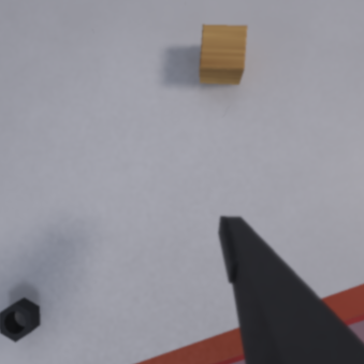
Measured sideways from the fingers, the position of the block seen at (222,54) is 5.0cm to the right.
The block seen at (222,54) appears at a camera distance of 15.8cm.
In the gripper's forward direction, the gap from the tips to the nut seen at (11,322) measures 2.9cm.
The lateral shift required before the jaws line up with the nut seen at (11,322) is 7.3cm to the left.
